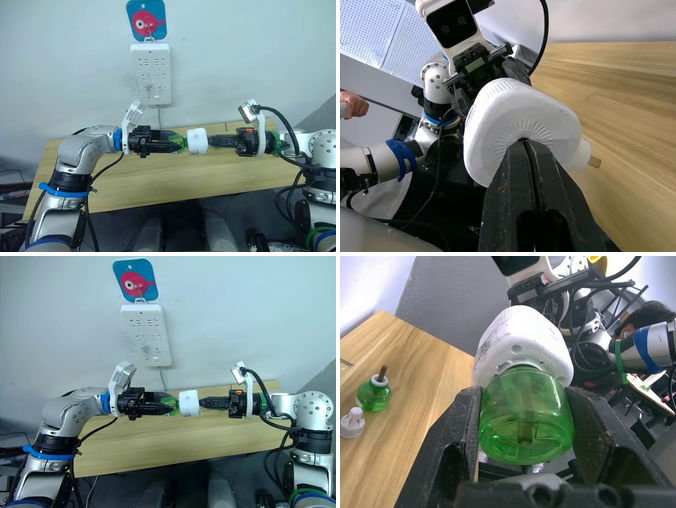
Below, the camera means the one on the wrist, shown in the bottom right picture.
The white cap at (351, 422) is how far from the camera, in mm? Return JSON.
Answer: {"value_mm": 196}
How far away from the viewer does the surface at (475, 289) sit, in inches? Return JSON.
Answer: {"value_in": 24}
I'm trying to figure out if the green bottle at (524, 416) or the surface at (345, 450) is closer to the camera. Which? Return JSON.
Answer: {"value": "green bottle at (524, 416)"}
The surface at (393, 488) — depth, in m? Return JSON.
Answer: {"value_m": 0.20}
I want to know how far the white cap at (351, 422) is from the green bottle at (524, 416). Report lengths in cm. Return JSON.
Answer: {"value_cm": 20}
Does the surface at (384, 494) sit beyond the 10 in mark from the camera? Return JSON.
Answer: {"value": false}
